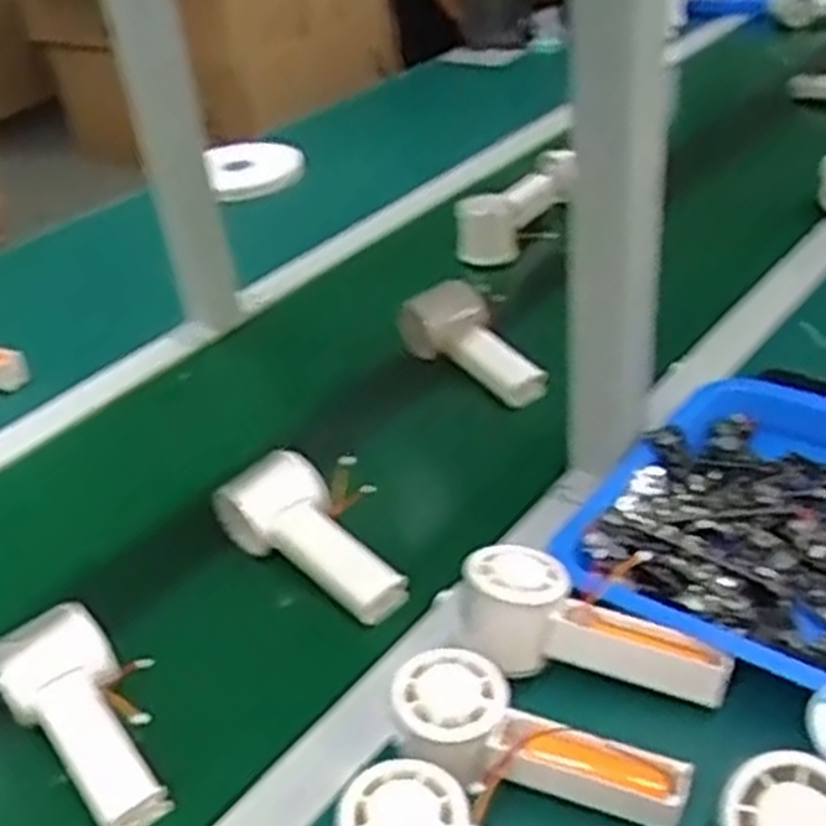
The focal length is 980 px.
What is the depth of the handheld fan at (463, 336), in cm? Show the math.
Opposite edges: (423, 291), (520, 409)
Physical size ≈ 13.1 cm
Size in pixels = sqrt((520 - 423)^2 + (409 - 291)^2) = 153 px
Depth = focal length * physical size / size in pixels = 980 * 13.1 / 153 = 83.9 cm
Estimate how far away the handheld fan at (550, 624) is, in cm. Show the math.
Opposite edges: (462, 563), (718, 708)
Physical size ≈ 16.7 cm
Size in pixels = sqrt((718 - 462)^2 + (708 - 563)^2) = 294 px
Depth = focal length * physical size / size in pixels = 980 * 16.7 / 294 = 55.7 cm
